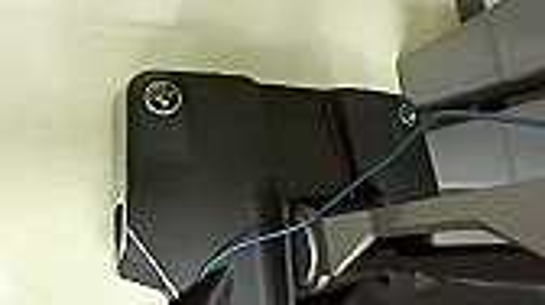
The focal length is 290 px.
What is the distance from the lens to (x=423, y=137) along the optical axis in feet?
2.318

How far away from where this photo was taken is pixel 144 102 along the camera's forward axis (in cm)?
45.0

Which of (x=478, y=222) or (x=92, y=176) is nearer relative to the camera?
(x=478, y=222)

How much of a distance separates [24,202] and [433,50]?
120.5 cm

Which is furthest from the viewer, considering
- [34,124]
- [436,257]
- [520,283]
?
[34,124]

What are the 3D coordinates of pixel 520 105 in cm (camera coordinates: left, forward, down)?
(-65.8, 78.0, -12.5)

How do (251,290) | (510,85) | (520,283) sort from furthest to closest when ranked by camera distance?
(510,85)
(251,290)
(520,283)

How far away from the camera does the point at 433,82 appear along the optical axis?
101.0 centimetres

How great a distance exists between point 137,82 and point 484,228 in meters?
0.465

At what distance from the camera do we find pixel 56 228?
60.8cm

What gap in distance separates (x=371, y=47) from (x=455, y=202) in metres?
0.963

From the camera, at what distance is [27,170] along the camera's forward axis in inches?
23.93

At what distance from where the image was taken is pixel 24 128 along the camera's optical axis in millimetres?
618

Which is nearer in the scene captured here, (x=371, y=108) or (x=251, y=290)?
(x=251, y=290)

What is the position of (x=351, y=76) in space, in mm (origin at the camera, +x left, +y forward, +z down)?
(-278, 1031, -268)

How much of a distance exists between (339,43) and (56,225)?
0.958m

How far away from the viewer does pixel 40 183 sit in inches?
24.10

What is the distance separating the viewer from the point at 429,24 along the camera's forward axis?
125.9cm

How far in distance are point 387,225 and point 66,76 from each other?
2.380 ft

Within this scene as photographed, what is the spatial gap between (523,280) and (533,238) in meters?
0.040

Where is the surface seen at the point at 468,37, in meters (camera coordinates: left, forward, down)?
(-0.597, 0.894, -0.351)

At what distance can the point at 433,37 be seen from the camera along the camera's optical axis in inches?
49.46

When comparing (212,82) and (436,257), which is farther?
(212,82)
